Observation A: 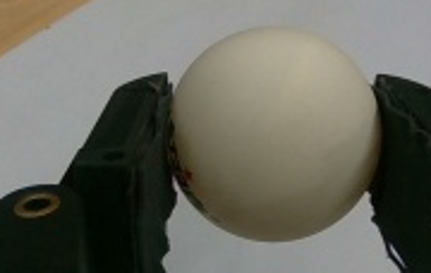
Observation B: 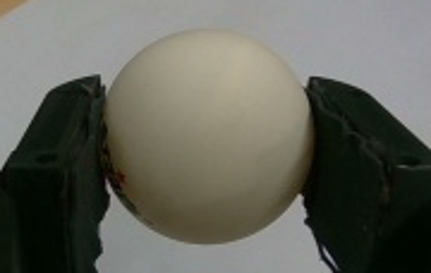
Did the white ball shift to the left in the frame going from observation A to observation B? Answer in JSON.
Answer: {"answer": "yes"}
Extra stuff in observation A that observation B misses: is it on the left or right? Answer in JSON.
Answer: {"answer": "left"}
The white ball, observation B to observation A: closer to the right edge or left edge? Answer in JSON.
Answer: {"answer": "right edge"}
